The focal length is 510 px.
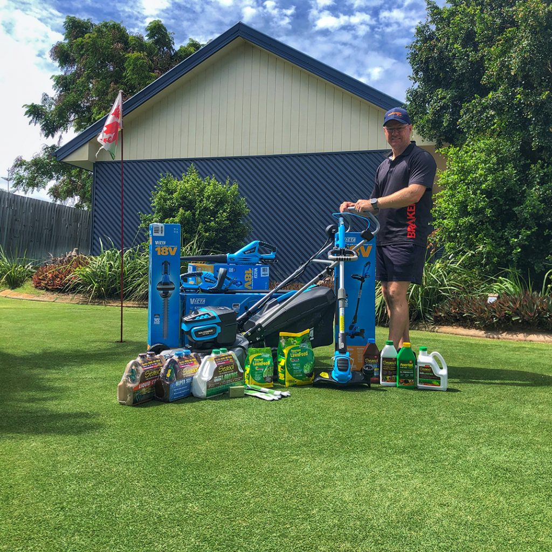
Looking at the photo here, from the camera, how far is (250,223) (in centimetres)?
1235

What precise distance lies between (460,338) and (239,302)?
351 centimetres

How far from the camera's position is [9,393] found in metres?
3.25

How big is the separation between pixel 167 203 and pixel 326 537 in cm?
954

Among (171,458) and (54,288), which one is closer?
(171,458)

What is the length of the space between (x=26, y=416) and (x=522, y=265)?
8362 millimetres

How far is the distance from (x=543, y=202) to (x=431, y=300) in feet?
8.61

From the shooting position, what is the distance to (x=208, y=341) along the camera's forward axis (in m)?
4.01

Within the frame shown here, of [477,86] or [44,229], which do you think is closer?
[477,86]

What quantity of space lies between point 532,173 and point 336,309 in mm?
6344

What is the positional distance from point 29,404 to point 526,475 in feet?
8.59

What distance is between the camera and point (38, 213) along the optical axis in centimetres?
1398

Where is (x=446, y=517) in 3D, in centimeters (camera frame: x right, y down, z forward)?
(57, 80, 171)

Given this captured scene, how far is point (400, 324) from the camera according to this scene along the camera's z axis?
4082mm

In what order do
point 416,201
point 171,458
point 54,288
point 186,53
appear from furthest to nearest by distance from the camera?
point 186,53, point 54,288, point 416,201, point 171,458

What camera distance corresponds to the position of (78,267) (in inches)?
424

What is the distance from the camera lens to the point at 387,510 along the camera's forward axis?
1756 millimetres

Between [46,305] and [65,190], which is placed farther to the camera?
[65,190]

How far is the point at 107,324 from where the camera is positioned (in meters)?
6.75

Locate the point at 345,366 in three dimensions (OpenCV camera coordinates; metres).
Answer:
(0.49, 0.64, 3.63)

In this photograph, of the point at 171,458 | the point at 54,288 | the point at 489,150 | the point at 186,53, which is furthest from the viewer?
the point at 186,53

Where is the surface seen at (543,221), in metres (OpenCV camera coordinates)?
(4.42, -0.90, 8.52)

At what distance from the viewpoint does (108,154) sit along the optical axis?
1379cm
